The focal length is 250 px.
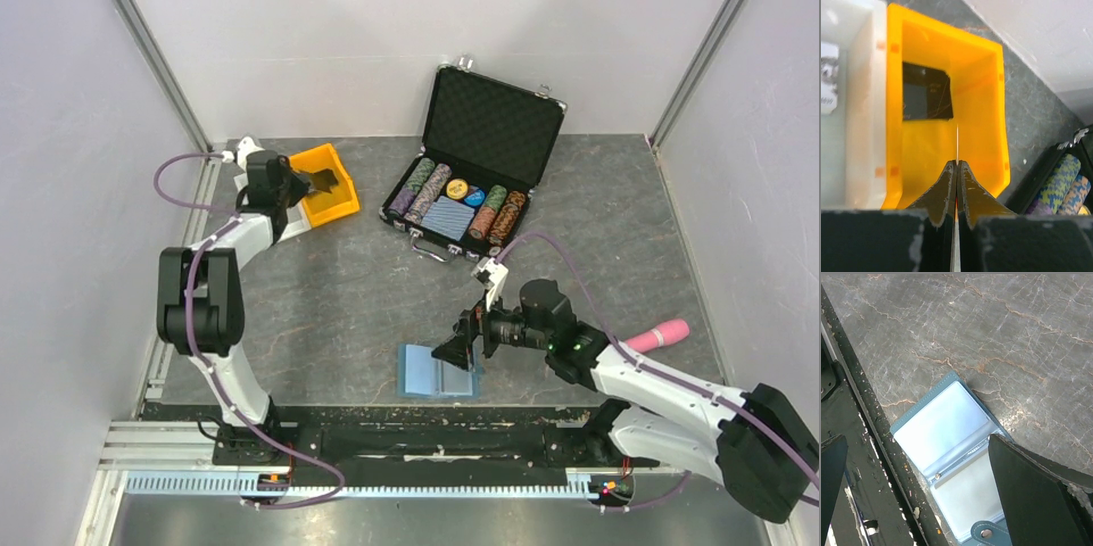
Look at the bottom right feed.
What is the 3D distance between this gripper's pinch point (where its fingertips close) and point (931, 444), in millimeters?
115

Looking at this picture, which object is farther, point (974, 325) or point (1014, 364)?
point (974, 325)

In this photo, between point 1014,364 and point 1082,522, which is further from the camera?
point 1014,364

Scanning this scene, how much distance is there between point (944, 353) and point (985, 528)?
0.657 feet

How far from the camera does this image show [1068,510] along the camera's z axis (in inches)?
2.98

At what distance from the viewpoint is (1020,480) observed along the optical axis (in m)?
0.109

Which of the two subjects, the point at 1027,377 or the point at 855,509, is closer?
the point at 1027,377

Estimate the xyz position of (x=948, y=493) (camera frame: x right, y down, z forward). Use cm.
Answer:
(-1.0, 8.4, 24.9)

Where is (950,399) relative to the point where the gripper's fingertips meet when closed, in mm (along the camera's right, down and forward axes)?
(17, -29, 106)

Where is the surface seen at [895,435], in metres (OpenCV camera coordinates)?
(-0.069, 0.029, 0.268)

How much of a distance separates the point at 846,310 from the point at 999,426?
353mm

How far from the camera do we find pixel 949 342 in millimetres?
308

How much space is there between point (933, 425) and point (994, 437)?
0.121 metres

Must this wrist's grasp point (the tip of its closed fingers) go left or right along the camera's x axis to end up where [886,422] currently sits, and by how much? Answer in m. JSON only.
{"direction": "left", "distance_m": 0.073}

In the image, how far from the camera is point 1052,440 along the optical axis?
236 mm

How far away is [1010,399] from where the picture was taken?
26.0 centimetres

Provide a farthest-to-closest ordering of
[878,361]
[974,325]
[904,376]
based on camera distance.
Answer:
[878,361], [904,376], [974,325]

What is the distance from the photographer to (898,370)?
33.2cm

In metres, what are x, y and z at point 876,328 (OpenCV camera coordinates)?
(-0.128, -0.130, 0.372)

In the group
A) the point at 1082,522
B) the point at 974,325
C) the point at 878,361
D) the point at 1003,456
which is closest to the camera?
the point at 1082,522

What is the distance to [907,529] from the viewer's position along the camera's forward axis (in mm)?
270

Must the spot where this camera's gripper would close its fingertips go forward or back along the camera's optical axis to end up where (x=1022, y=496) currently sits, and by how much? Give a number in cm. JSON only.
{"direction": "back", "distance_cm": 4.1}

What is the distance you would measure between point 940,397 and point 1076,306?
15.9 centimetres

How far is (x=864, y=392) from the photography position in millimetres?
358

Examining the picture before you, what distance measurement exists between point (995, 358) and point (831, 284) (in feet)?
1.319

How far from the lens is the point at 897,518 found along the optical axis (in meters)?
0.278

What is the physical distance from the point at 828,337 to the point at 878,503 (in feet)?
1.042
